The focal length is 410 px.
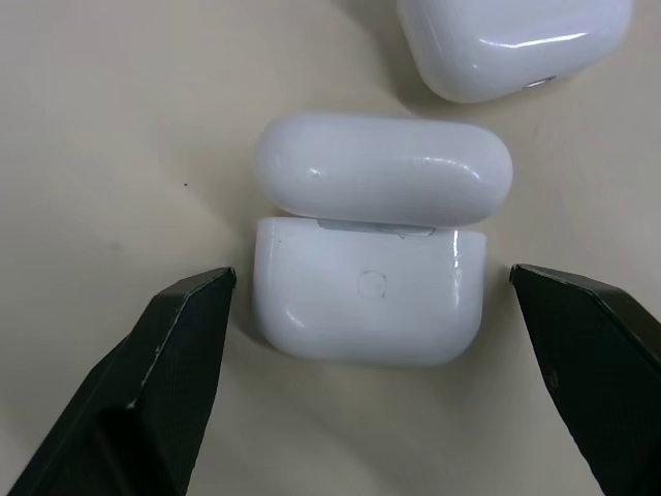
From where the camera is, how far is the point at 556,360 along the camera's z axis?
0.261 feet

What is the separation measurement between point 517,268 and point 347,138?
0.05 metres

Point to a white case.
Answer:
(371,295)

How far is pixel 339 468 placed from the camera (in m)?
0.10

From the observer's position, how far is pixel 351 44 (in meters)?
0.11

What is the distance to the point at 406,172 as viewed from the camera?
0.08 m

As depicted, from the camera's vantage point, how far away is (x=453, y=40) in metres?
0.09

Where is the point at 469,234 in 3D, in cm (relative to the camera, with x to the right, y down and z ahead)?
(3.1, -0.4, 9.0)

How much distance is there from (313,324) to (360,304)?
0.01 m

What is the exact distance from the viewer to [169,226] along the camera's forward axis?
0.11m

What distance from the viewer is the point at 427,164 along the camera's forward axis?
0.08m

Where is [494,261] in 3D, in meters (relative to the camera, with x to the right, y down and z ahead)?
(0.042, 0.003, 0.103)

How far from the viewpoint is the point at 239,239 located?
107 millimetres

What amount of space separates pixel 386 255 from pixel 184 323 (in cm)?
4.3

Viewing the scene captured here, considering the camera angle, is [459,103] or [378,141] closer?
[378,141]

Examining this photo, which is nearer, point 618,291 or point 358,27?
point 618,291

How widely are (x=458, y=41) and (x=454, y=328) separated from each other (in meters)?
0.06
